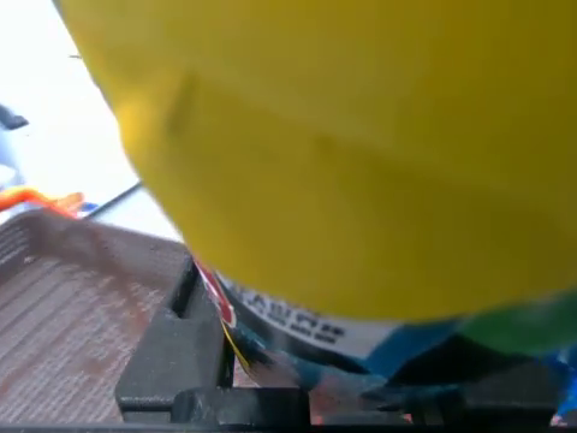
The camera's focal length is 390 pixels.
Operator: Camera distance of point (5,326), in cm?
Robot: Around 53.5 cm.
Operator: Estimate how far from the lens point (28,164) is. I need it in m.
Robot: Around 1.676 m.
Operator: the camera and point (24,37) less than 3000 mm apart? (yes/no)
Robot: Yes.
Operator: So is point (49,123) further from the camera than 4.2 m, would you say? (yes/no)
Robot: No.
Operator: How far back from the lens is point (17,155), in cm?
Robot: Around 163.6 cm.
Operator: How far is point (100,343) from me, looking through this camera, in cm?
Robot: Around 51.8 cm.
